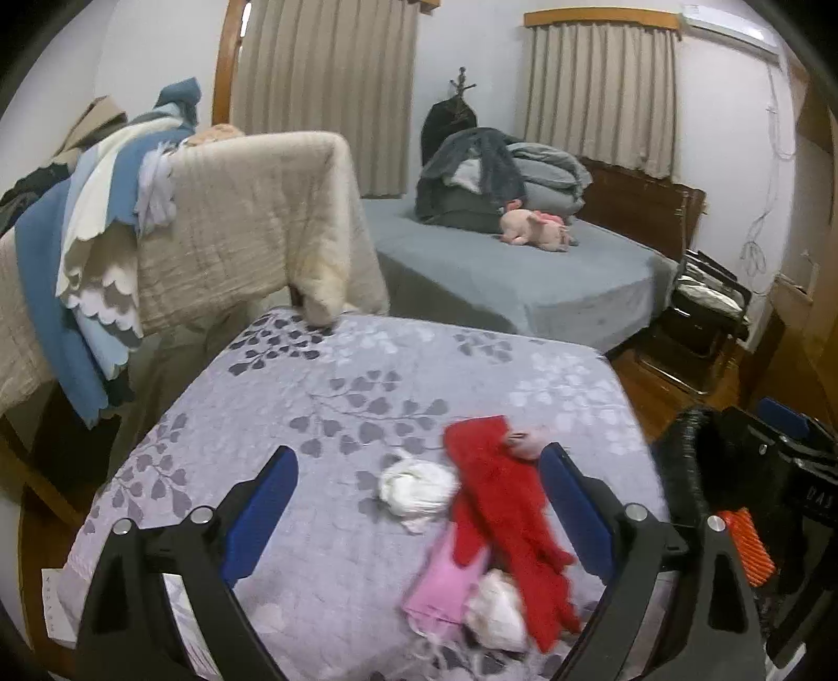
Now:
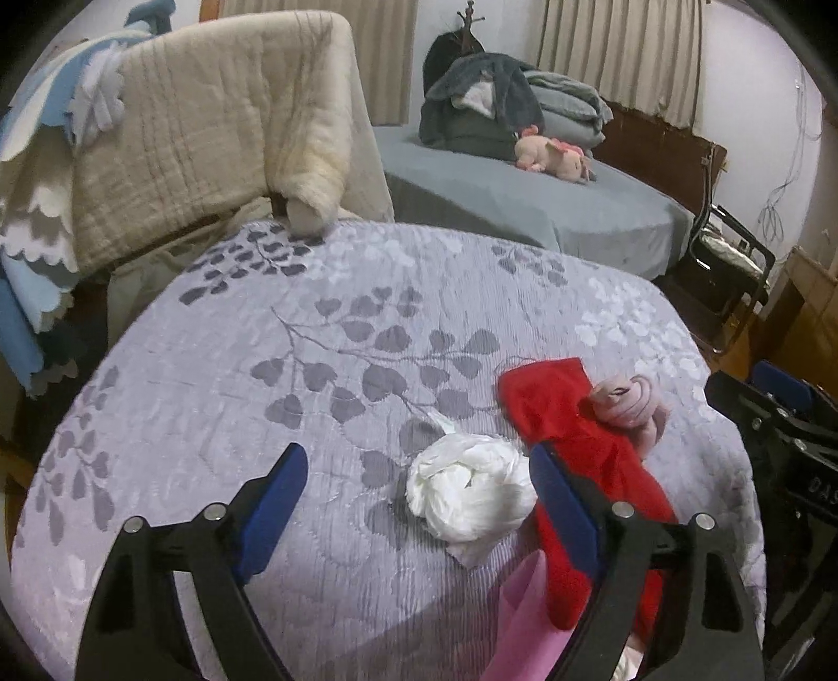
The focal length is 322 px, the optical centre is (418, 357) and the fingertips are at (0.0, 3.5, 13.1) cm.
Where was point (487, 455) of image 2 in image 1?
[424, 469]
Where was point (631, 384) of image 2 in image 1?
[533, 430]
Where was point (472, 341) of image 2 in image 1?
[431, 407]
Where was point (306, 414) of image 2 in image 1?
[325, 449]
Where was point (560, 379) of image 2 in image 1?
[485, 430]
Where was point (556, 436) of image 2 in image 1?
[476, 464]
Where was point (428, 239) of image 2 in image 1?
[408, 331]
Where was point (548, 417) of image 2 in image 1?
[472, 453]
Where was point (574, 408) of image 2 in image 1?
[493, 447]
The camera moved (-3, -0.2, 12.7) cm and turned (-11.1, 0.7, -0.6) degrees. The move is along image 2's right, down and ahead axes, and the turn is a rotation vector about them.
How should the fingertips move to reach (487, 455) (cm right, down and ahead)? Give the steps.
Match in image 1: (424, 469)
Lens distortion: small
Without the rotation = (424, 469) rotated by (11.1, -0.7, 0.6) degrees = (419, 403)
Shift in x = 419 − 487 = -68 px
Pixels from centre = 419 − 418 = 1 px
Depth = (focal length × move right − pixels from centre × move ahead) ÷ shift = (322 × (-3) − 1 × 12.7) ÷ (-68) = (-966 − 12.7) ÷ (-68) = -978.7 ÷ (-68) = 14.4 cm
Right of the camera ≈ 3.3 cm
Down from the camera ≈ 4.6 cm
From the fingertips = (right, down, depth) − fingertips = (3.3, 4.6, 14.4) − (0.0, 3.5, 13.1) = (3.3, 1.1, 1.3) cm
Is that point where the fingertips would close? maybe
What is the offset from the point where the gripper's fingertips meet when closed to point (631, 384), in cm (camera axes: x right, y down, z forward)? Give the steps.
Match in image 1: (533, 430)
Lens distortion: too large to triangulate
Depth by eye ≈ 16.8 cm
Right of the camera ≈ 13.3 cm
Down from the camera ≈ 1.7 cm
From the fingertips = (right, down, depth) − fingertips = (13.3, 1.7, 16.8) − (0.0, 3.5, 13.1) = (13.3, -1.8, 3.7) cm
Is that point where the fingertips would close? no
